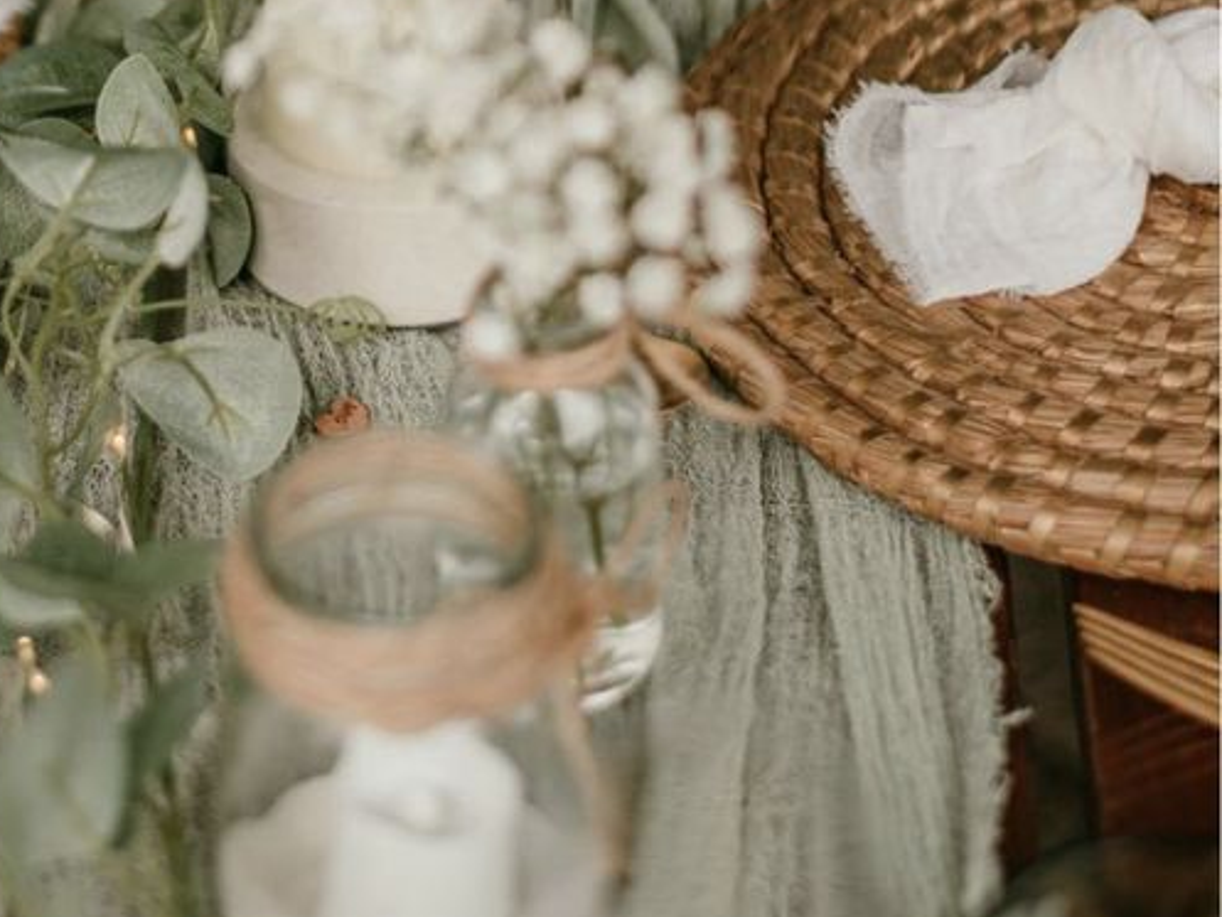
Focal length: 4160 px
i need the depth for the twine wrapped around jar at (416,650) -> About 93 cm.
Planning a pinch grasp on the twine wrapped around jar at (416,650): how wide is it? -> About 9 cm.
